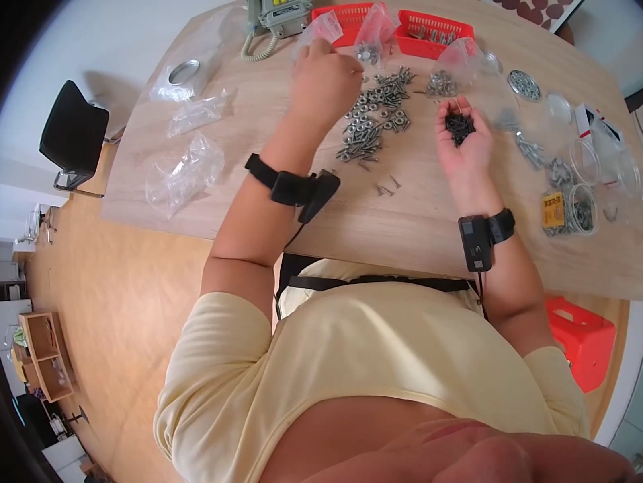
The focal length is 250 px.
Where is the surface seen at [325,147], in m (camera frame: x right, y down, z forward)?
(0.004, -0.152, 0.380)

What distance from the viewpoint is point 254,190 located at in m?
0.267

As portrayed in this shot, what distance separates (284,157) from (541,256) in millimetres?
440

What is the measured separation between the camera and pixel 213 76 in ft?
1.498

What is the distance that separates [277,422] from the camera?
0.453 ft

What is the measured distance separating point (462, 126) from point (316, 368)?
1.118ft

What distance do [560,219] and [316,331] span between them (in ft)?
1.289

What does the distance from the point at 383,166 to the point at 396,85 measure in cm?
16.8

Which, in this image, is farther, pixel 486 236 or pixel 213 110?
pixel 213 110

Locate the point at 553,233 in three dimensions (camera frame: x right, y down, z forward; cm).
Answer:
(38.3, -2.1, 27.5)

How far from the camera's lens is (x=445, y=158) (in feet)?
0.927

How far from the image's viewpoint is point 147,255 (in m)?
1.378

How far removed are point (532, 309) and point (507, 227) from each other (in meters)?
0.119

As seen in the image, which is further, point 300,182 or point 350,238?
point 350,238

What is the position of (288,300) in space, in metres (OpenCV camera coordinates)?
(-0.069, 0.119, 0.492)

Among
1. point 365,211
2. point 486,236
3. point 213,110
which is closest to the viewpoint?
point 486,236

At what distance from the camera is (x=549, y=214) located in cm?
27.4

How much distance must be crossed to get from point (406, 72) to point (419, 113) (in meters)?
0.102

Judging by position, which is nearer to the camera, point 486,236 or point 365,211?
point 486,236

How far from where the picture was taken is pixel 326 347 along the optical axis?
0.652 ft

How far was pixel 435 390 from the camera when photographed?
6.29 inches

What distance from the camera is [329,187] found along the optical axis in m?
0.299

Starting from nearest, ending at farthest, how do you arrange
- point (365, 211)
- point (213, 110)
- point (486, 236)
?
point (486, 236) → point (365, 211) → point (213, 110)
